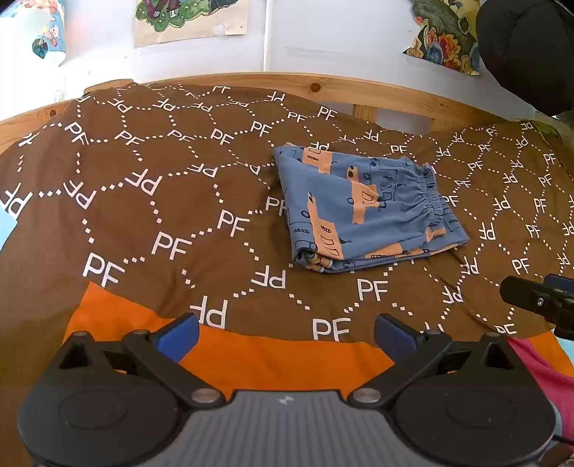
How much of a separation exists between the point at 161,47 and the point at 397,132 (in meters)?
0.557

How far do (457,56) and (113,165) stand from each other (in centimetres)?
77.4

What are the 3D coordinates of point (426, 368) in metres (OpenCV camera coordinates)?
(0.042, 0.040, 0.067)

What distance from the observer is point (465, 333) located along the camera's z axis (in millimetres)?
219

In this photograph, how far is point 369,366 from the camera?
0.626 feet

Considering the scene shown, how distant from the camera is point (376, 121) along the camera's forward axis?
53.7cm

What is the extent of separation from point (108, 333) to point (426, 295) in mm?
290

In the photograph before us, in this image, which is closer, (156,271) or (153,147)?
(156,271)

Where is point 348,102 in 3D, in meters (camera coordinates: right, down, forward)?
(0.124, -0.268, 0.507)

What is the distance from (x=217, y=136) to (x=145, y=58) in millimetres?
351

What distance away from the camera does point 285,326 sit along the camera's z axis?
0.725 feet

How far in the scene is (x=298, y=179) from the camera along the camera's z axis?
316 millimetres

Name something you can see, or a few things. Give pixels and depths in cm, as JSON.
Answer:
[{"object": "blue pants", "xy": [362, 210], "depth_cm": 31.0}, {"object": "orange cloth", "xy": [268, 358], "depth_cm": 19.5}]

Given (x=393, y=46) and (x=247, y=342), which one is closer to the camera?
(x=247, y=342)

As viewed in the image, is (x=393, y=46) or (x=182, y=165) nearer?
(x=182, y=165)

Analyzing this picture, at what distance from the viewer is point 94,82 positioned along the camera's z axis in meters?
0.481

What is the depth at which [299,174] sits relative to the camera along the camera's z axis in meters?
0.323

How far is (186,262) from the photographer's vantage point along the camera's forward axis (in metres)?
0.240
